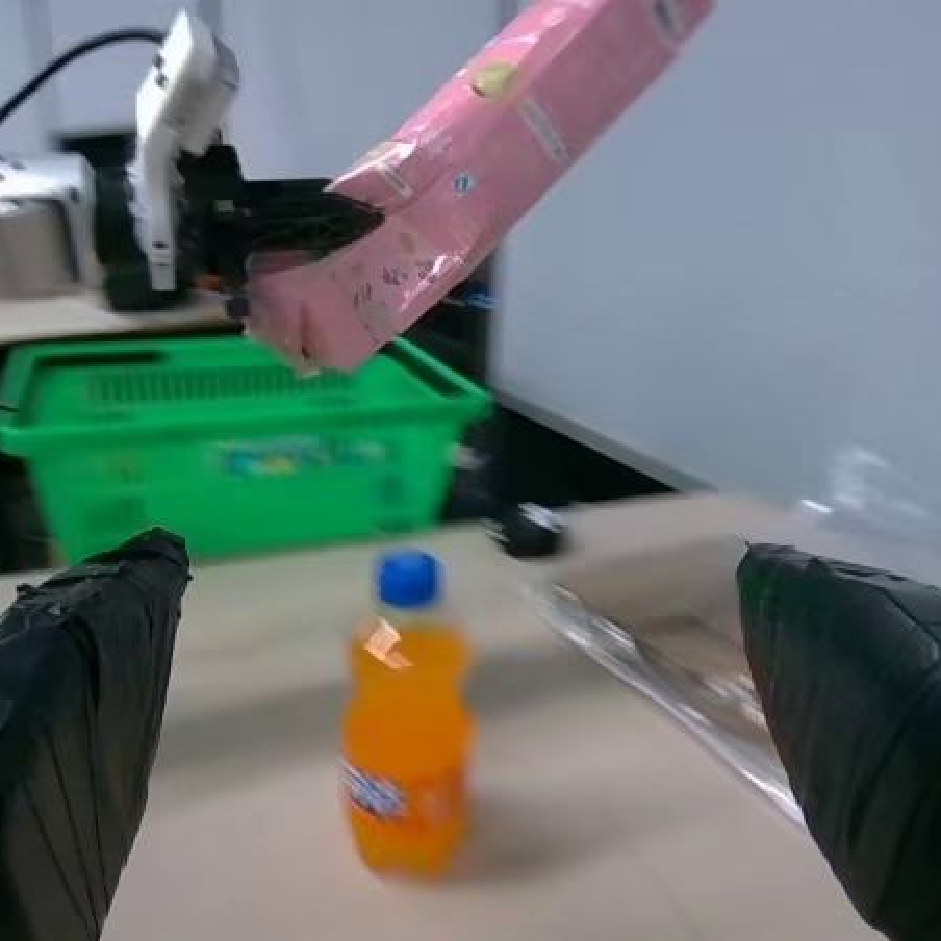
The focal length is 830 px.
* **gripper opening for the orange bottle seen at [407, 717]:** 0.054 m
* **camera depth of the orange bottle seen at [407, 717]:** 0.344 m
